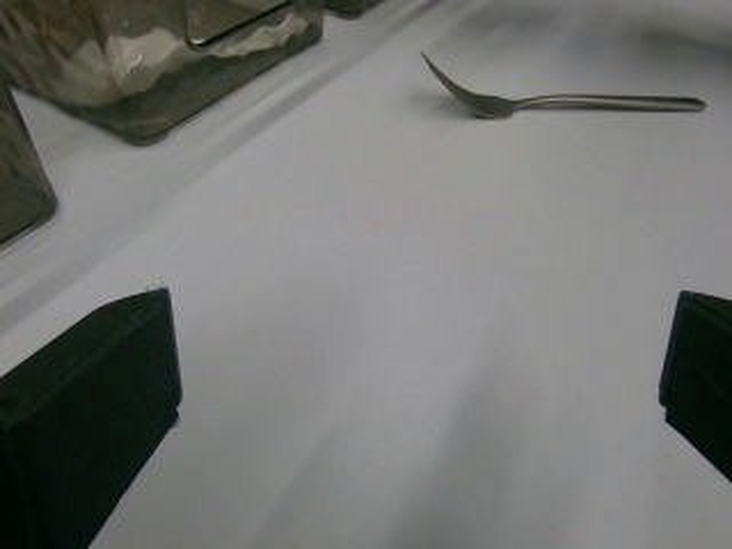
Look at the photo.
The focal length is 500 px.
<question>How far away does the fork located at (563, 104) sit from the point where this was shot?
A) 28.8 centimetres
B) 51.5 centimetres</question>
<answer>A</answer>
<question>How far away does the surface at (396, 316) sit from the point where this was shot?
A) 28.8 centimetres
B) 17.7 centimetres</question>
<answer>B</answer>
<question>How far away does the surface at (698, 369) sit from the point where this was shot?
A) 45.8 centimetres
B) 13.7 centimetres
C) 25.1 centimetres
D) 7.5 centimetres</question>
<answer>D</answer>
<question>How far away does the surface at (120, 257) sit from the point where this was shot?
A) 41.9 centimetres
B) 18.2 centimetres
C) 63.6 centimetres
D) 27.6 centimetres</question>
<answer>B</answer>
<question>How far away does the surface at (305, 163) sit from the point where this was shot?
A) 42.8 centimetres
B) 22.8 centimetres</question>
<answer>B</answer>
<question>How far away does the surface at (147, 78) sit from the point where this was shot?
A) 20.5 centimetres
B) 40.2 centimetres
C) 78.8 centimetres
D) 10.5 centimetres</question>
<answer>A</answer>
